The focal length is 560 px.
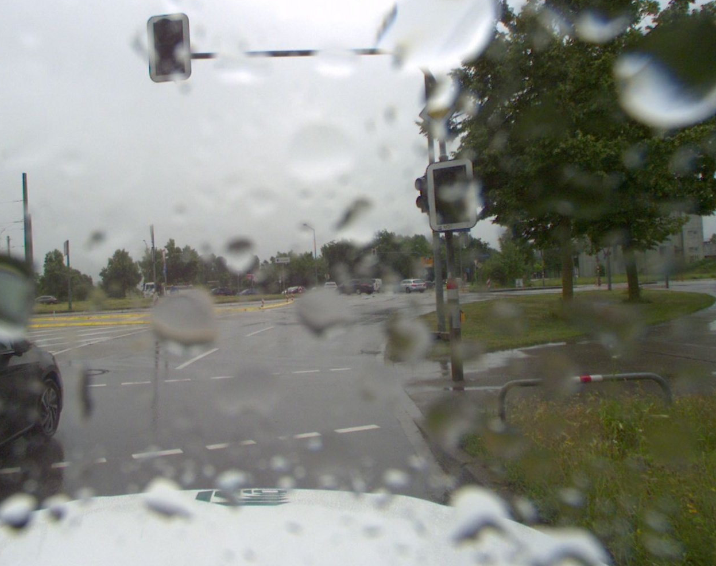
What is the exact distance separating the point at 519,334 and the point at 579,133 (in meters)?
5.03

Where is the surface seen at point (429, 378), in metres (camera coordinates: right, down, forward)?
(0.96, 1.42, 8.92)

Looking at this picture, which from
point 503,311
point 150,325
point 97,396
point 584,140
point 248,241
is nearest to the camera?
point 97,396

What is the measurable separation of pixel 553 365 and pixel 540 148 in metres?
7.79

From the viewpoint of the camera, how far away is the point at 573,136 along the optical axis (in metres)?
15.7

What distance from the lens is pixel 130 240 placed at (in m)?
19.2

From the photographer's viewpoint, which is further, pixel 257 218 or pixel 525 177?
pixel 257 218

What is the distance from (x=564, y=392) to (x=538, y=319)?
1422cm

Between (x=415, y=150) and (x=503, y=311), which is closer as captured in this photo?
(x=415, y=150)

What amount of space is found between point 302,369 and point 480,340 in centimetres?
485

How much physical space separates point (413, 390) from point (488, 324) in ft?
32.2

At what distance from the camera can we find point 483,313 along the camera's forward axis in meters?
21.3

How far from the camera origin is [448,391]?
311 inches

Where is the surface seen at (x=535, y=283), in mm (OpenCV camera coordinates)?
(16482, -7, 60197)

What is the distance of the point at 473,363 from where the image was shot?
33.5 feet

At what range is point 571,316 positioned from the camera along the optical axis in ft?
62.1

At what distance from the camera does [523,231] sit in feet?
88.6

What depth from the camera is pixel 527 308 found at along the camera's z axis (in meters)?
24.4

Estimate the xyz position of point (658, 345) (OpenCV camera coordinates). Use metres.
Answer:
(5.25, 1.11, 11.70)

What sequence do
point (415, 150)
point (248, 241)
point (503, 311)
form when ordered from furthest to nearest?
1. point (248, 241)
2. point (503, 311)
3. point (415, 150)

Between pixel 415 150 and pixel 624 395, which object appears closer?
pixel 624 395

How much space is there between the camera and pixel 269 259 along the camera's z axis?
44902 mm

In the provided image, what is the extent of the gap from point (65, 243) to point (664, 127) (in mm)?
27810
